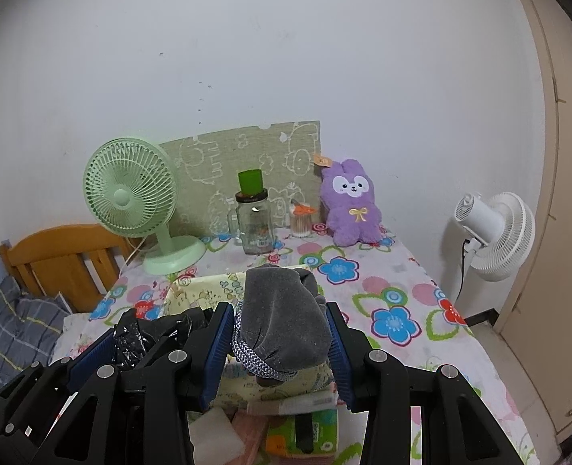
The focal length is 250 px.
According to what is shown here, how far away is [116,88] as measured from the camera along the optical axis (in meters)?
0.475

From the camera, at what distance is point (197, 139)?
1.892 ft

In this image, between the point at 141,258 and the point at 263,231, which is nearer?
the point at 263,231

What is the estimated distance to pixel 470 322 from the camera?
1021mm

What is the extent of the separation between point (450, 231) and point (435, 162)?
0.266m

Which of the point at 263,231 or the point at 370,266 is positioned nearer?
the point at 370,266

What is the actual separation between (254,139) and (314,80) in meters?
0.219

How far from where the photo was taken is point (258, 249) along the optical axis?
55.6 centimetres

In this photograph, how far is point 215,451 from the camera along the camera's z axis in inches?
6.28

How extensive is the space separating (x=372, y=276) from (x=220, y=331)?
0.407m

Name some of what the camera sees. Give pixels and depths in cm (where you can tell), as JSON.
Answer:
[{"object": "purple plush bunny", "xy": [353, 204], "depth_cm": 54.8}, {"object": "white standing fan", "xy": [496, 236]}, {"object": "pale yellow fabric basket", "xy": [199, 288], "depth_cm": 32.3}, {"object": "blue-white cord", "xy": [251, 359]}, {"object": "green desk fan", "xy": [131, 196], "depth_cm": 39.4}, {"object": "green cup", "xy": [250, 182], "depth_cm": 50.5}]

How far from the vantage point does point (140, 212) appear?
415 mm

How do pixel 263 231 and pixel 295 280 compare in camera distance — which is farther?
pixel 263 231

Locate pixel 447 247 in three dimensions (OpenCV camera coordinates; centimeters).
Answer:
(59.8, 4.7, 77.2)

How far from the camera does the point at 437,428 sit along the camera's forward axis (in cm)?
4.5

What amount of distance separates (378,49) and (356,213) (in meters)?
0.460

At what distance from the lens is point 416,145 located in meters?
0.616

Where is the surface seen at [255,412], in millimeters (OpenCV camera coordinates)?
(-29, 183, 203)
